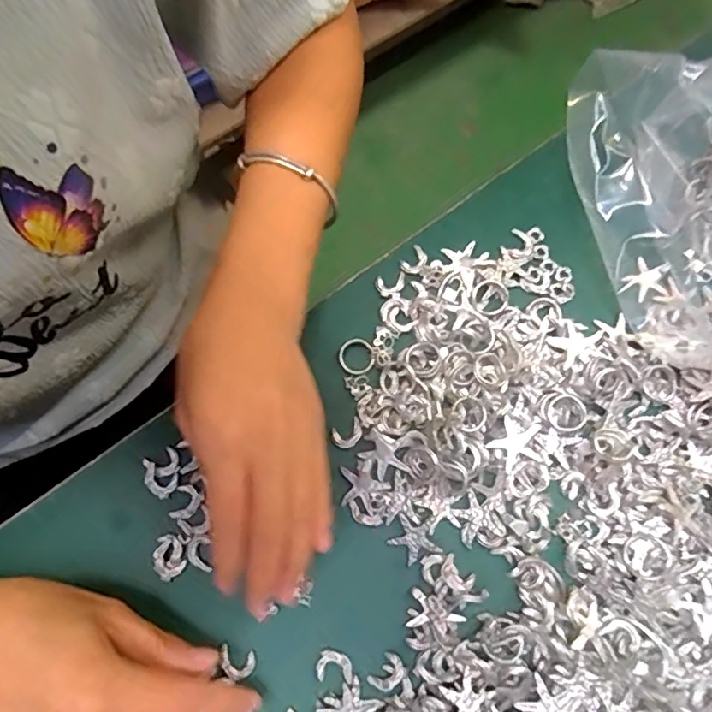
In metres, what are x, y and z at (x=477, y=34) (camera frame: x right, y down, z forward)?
(0.269, -0.713, 1.215)

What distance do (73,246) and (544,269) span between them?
0.846 ft

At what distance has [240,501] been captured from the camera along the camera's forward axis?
0.236m

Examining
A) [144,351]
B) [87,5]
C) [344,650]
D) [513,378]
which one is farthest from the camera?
[144,351]

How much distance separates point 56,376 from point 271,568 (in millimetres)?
184

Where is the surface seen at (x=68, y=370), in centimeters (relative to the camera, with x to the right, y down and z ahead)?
(-17.6, 0.9, 33.5)

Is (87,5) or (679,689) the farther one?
(679,689)

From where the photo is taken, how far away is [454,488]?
29.6 centimetres

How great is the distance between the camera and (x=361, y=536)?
298 mm

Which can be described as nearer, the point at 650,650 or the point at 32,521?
the point at 650,650

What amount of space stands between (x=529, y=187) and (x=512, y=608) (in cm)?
25.1

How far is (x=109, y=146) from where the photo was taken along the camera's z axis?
0.236 metres

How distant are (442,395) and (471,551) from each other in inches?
3.36

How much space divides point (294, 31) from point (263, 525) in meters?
0.258

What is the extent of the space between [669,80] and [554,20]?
115.9 cm

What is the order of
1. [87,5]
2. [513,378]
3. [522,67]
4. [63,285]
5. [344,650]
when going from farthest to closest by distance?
[522,67], [513,378], [344,650], [63,285], [87,5]

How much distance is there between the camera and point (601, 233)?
0.313 m

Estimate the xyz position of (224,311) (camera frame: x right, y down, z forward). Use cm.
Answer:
(-6.2, -2.1, 26.0)

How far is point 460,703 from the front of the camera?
26.4 cm

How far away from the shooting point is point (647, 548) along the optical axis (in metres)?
0.282

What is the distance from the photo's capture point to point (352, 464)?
0.305 meters

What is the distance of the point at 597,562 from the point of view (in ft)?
0.927
